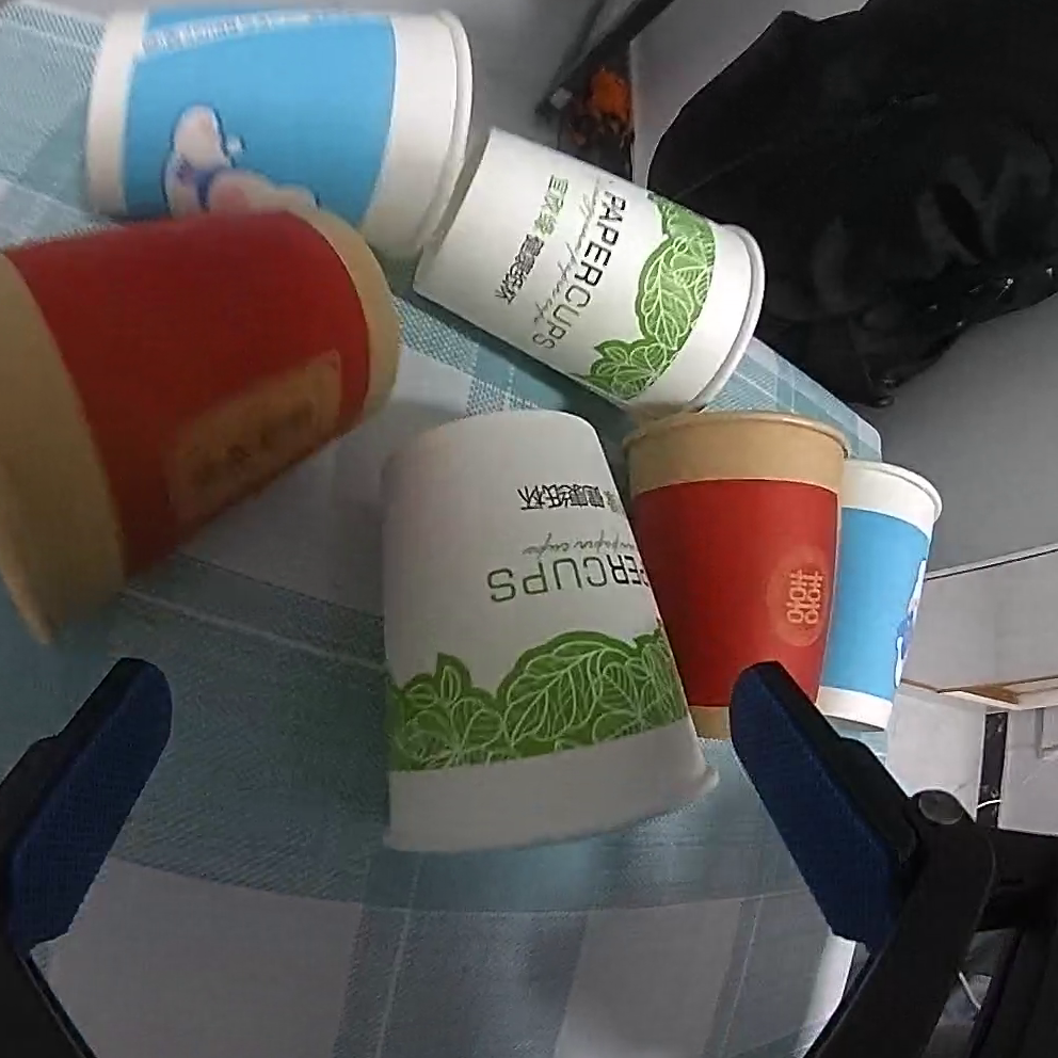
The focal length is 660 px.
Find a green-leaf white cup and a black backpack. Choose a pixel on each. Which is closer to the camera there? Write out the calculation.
Green-leaf white cup: at (534, 709), depth ~ 10.4 cm
Black backpack: at (931, 156), depth ~ 25.9 cm
Comparison: 10.4 < 25.9
Answer: green-leaf white cup
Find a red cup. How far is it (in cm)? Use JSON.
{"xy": [119, 382], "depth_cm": 8.1}
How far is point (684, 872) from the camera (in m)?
0.18
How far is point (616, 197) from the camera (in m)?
0.15
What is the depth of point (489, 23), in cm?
94.4
